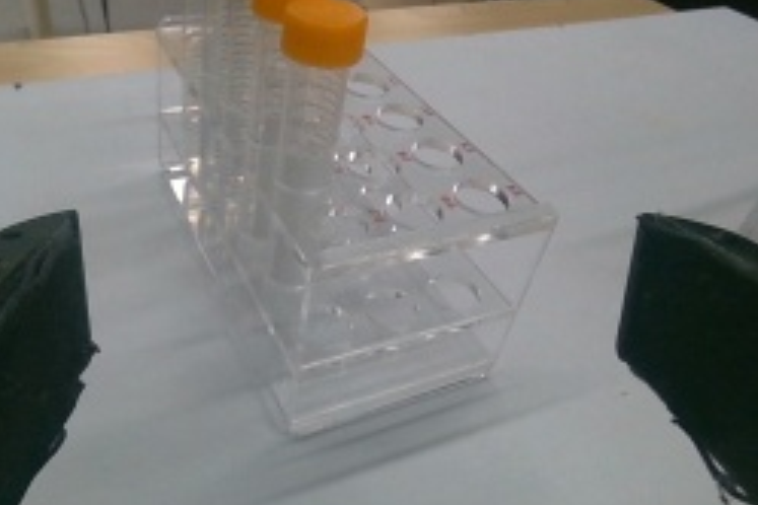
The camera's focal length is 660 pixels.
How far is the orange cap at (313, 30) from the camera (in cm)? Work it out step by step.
Physical span ≈ 1.9 cm
Edges: (286, 27), (364, 36)
Span in the image = √((364 - 286)² + (36 - 27)²) = 79 px
Distance = focal length · physical span / span in the image = 660 · 1.9 / 79 = 15.9 cm
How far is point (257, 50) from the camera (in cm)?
19.1
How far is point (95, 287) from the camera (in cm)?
25.2
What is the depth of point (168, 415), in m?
0.211
